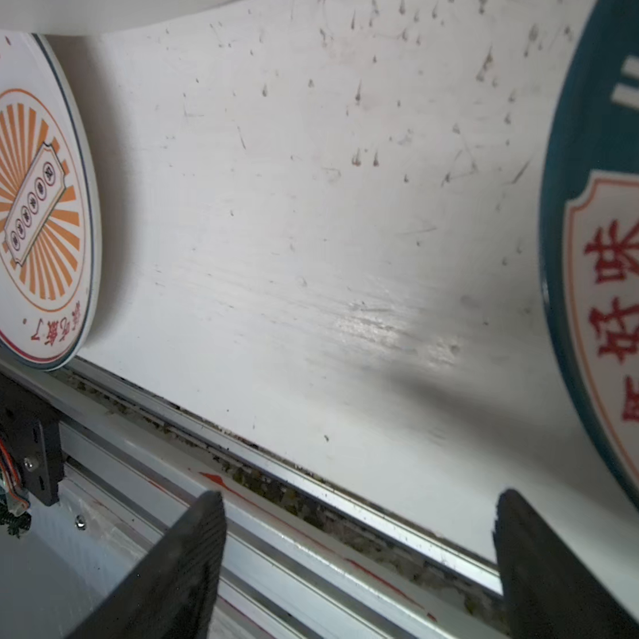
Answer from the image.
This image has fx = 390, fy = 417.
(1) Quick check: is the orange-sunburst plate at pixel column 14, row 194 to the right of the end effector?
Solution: no
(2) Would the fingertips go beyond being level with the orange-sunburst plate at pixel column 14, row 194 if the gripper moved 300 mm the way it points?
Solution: yes
